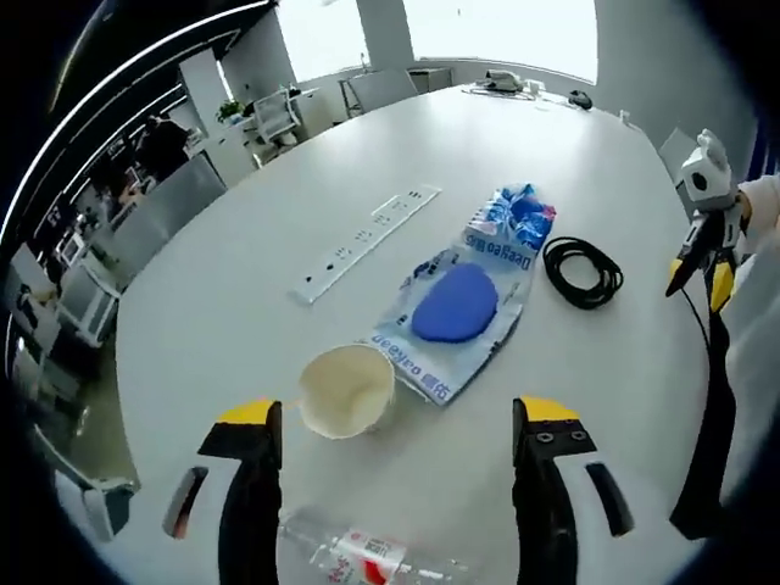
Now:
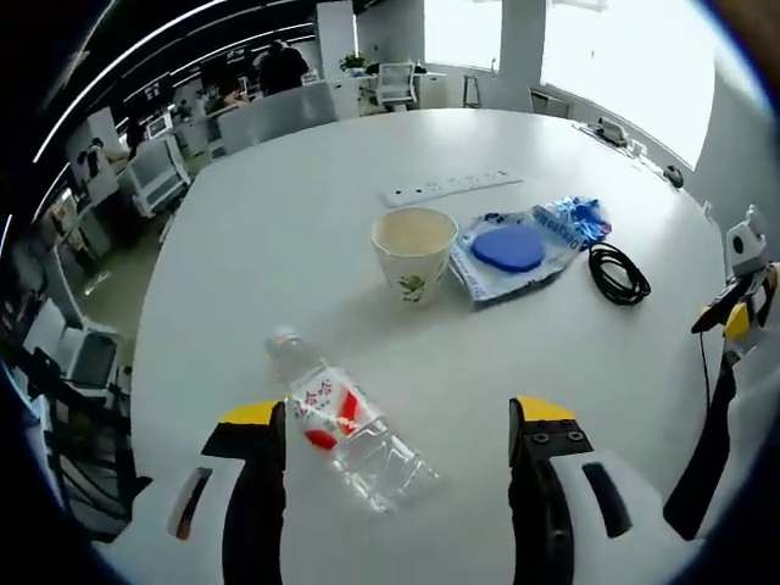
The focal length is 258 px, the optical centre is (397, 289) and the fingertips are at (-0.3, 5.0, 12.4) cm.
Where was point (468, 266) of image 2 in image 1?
[418, 359]
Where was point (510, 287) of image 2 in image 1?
[473, 365]
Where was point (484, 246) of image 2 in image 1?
[427, 323]
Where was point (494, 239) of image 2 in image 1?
[435, 306]
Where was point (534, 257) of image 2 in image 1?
[487, 308]
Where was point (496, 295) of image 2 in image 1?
[462, 384]
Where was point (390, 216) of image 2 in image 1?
[311, 368]
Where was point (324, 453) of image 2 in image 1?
out of view
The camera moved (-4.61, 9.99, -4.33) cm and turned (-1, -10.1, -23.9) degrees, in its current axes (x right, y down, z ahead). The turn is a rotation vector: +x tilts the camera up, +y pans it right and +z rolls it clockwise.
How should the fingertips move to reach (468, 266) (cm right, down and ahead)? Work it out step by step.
In image 1: (418, 359)
Lens distortion: small
Corrected for the turn = (418, 359) rotated by (1, 10.1, 23.9) degrees = (433, 368)
Parallax in y = 368 - 266 = 102 px
Pixels from centre = 368 - 289 = 79 px
Depth = (focal length · move down - pixels from centre · move ahead) / parallax = (258 · 9.99 - 79 · (-4.33)) / 102 = (2577.42 - (-342.07)) / 102 = 2919.49 / 102 = 28.6 cm
Right of the camera ≈ 8.1 cm
Down from the camera ≈ -2.6 cm
Offset = (right, down, depth) - fingertips = (8.1, -2.6, 28.6) - (-0.3, 5.0, 12.4) = (8.4, -7.6, 16.2) cm
Between the fingers? no
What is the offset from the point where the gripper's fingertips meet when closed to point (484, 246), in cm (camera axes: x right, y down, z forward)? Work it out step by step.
In image 1: (427, 323)
Lens distortion: small
Corrected for the turn = (427, 323) rotated by (1, 10.1, 23.9) degrees = (457, 339)
Parallax in y = 339 - 246 = 93 px
Pixels from centre = 339 - 289 = 50 px
Depth = (focal length · move down - pixels from centre · move ahead) / parallax = (258 · 9.99 - 50 · (-4.33)) / 93 = (2577.42 - (-216.5)) / 93 = 2793.92 / 93 = 30.0 cm
Right of the camera ≈ 10.7 cm
Down from the camera ≈ -5.2 cm
Offset = (right, down, depth) - fingertips = (10.7, -5.2, 30.0) - (-0.3, 5.0, 12.4) = (11.0, -10.2, 17.6) cm
Between the fingers? no
